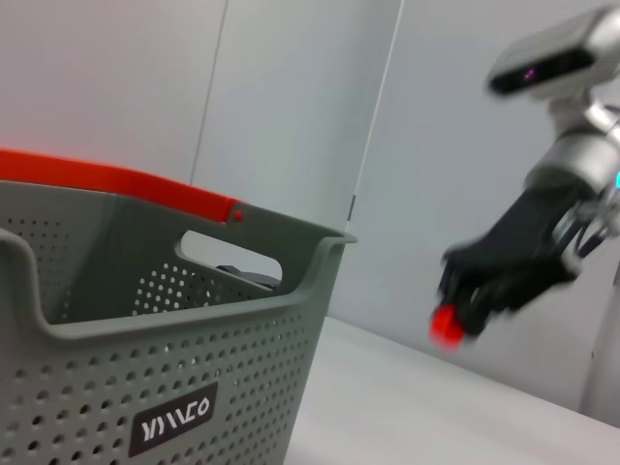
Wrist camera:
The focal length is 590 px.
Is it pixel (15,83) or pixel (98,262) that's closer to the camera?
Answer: pixel (15,83)
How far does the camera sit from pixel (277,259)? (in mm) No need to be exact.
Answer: 472 millimetres
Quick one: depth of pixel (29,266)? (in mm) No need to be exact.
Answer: 191 millimetres
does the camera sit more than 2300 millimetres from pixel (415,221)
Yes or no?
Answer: no
